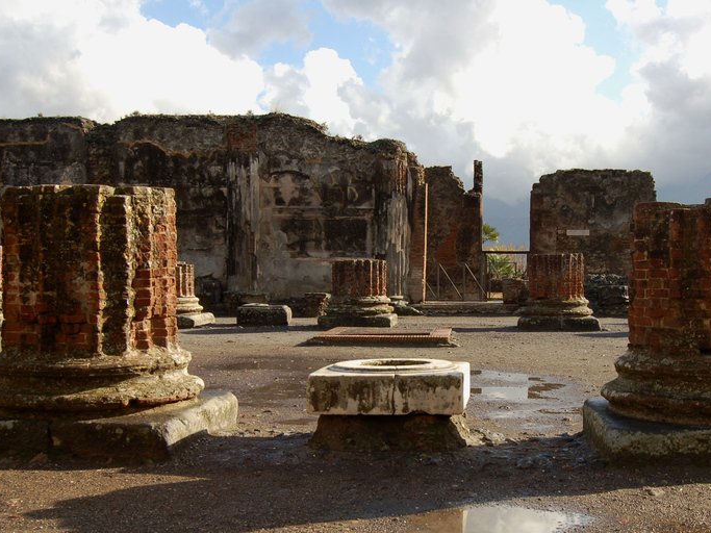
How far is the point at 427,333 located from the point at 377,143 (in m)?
9.02

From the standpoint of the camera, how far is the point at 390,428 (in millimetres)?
4211

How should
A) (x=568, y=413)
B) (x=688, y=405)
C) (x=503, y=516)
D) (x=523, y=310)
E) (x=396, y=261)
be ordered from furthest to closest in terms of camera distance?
(x=396, y=261) → (x=523, y=310) → (x=568, y=413) → (x=688, y=405) → (x=503, y=516)

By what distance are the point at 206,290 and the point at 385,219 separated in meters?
4.76

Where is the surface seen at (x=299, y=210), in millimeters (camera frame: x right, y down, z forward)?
(-1410, -1399, 18257)

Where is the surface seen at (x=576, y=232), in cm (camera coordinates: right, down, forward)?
(769, -118, 2509)

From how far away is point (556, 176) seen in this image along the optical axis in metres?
25.4

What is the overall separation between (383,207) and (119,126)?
7100mm

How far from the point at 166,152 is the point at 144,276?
14.8m

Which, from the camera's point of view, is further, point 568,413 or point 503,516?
point 568,413

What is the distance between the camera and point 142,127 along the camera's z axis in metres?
18.5

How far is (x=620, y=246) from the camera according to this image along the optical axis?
24.8m

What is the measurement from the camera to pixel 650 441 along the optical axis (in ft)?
12.2

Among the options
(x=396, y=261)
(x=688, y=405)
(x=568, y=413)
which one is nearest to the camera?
(x=688, y=405)

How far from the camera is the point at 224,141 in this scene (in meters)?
18.4

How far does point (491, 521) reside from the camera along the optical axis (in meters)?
3.07

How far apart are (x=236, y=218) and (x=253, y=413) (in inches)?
511

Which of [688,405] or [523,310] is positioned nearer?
[688,405]

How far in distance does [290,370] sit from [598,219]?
1953 centimetres

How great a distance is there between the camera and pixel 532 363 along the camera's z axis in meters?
8.40

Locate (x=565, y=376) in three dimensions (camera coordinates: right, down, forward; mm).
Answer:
(2177, 1137, 7458)

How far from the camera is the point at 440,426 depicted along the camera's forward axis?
419 centimetres
